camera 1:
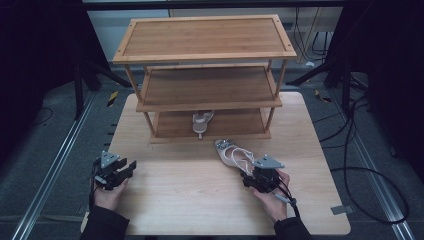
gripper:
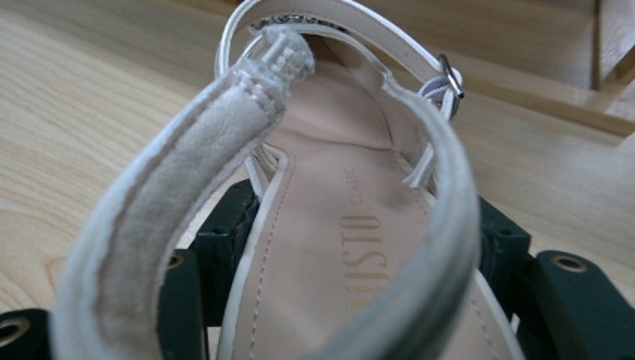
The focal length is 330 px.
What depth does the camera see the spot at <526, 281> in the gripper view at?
Approx. 7.1 cm.
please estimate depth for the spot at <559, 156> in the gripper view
Approx. 17.0 cm.
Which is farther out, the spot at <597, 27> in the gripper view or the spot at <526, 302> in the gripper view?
The spot at <597, 27> in the gripper view.
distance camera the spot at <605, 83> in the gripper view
Approx. 19.2 cm.
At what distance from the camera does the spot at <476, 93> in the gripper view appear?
Approx. 19.8 cm.
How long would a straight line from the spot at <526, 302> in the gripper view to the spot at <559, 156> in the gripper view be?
Approx. 13.6 cm.
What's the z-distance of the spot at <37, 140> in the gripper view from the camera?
Approx. 17.5 cm.
